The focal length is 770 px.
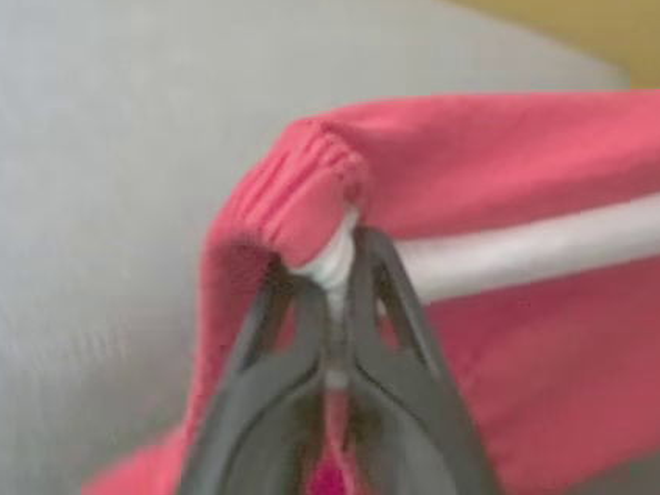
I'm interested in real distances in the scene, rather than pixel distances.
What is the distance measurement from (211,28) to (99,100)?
0.456 feet

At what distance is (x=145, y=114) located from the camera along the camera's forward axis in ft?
1.639

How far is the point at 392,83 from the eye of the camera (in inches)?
21.10

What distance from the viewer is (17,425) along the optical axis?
375 millimetres

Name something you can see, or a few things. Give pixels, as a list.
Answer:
- garment (628, 220)

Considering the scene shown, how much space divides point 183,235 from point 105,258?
0.043m

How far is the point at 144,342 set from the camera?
38.6cm

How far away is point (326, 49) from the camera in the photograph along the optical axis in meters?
0.581

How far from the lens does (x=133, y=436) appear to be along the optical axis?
0.384 m

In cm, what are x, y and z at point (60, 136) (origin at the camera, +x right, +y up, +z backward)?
(-17.2, 7.1, -48.3)

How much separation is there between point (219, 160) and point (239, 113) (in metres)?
0.053

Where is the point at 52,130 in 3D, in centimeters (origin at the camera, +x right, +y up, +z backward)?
(-18.0, 7.6, -49.0)

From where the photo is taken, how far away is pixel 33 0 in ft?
2.252

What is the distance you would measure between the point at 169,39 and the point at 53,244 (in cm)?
25.0

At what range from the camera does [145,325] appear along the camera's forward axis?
1.272ft
